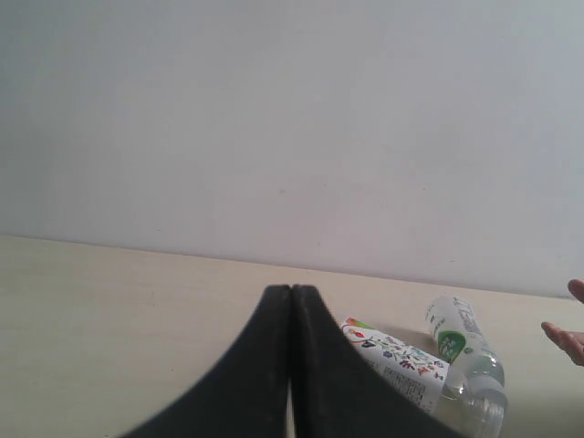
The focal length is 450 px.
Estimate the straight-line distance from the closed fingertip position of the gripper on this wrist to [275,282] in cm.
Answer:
56.5

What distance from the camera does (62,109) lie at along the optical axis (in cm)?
61.2

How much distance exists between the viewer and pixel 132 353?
1.503 ft

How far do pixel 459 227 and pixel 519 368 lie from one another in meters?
0.242

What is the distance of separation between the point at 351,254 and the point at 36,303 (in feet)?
1.494

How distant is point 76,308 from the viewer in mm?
510

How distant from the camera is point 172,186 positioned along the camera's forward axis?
66.8 cm

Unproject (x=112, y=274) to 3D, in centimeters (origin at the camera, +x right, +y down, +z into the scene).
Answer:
(-23.5, 10.0, 59.8)

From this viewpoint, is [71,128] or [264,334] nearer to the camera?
[264,334]

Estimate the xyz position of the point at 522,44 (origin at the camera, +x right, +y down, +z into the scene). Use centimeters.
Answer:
(34.0, -22.7, 66.6)

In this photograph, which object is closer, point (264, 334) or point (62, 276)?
point (264, 334)

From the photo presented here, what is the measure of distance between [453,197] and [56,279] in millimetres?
592

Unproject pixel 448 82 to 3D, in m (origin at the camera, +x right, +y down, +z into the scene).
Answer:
(0.234, -0.172, 0.670)

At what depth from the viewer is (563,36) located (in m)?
0.670

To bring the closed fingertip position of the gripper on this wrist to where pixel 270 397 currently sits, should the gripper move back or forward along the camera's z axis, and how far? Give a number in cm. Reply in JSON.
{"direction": "back", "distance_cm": 5.1}

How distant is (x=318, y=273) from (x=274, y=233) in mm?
102

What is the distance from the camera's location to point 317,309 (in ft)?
0.331

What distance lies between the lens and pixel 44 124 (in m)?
0.615

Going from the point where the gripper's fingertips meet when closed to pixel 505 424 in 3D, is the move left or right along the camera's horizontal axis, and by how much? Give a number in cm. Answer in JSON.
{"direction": "right", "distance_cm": 22.2}

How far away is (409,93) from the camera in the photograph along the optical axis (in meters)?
0.668

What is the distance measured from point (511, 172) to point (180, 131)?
1.730 ft

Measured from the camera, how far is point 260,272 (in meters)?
0.695

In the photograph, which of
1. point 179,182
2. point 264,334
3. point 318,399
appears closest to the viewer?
point 318,399

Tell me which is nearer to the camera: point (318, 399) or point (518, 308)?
point (318, 399)

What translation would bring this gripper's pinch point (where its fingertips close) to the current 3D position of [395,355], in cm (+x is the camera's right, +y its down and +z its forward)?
(10.1, 12.1, 32.2)

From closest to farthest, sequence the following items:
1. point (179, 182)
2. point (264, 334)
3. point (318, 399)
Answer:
point (318, 399) < point (264, 334) < point (179, 182)

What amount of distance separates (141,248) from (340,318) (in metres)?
0.320
